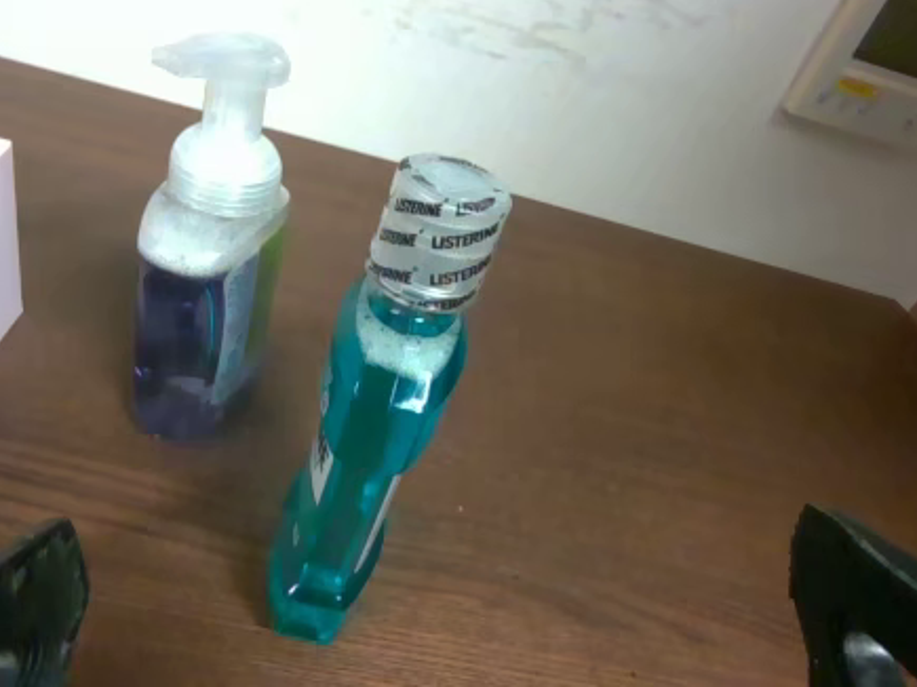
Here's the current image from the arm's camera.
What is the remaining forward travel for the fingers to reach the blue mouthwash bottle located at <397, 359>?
Around 8.9 centimetres.
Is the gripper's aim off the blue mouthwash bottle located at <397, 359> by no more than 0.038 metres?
Yes.
